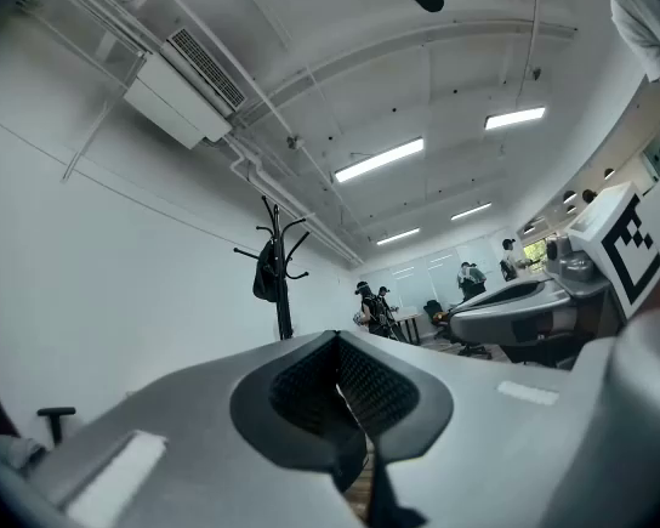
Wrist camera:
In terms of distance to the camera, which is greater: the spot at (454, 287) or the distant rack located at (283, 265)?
The spot at (454, 287)
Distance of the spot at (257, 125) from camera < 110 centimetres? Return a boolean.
False
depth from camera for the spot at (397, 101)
179.6 centimetres
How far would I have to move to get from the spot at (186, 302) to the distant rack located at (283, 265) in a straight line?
113.8 centimetres
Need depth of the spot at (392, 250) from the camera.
531.7 centimetres
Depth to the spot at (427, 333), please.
431.7 centimetres
